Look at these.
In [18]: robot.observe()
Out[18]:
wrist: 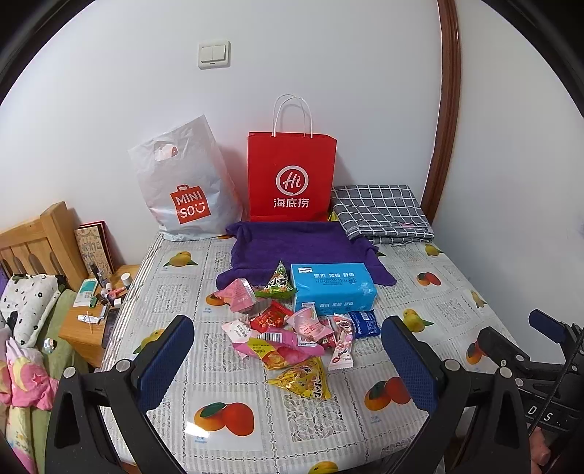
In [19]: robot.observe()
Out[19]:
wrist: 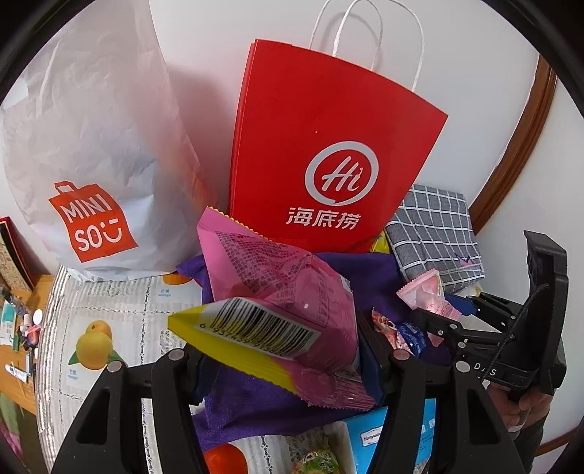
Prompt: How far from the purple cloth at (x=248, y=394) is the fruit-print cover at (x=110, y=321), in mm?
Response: approx. 188 mm

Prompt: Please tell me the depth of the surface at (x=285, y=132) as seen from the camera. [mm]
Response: approx. 177 mm

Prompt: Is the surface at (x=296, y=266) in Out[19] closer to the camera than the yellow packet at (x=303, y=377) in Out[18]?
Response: yep

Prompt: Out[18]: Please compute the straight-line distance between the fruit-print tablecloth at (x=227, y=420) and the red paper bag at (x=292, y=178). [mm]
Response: approx. 541 mm

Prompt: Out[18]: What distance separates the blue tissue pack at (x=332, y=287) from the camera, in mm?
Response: approx. 389 mm

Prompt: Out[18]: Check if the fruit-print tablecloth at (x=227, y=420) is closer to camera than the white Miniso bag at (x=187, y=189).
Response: yep

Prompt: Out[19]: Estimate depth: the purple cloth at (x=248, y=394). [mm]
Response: approx. 193 mm

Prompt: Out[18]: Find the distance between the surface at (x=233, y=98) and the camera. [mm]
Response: approx. 506 mm

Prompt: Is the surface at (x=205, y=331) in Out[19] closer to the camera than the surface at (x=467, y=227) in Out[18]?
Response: yep

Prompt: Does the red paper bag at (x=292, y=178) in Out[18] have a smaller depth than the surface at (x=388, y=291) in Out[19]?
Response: nope

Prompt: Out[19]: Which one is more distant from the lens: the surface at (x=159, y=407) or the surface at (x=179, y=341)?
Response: the surface at (x=179, y=341)

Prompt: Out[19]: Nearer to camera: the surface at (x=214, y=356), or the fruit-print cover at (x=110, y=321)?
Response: the surface at (x=214, y=356)

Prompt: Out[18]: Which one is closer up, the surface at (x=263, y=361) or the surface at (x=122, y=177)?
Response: the surface at (x=263, y=361)

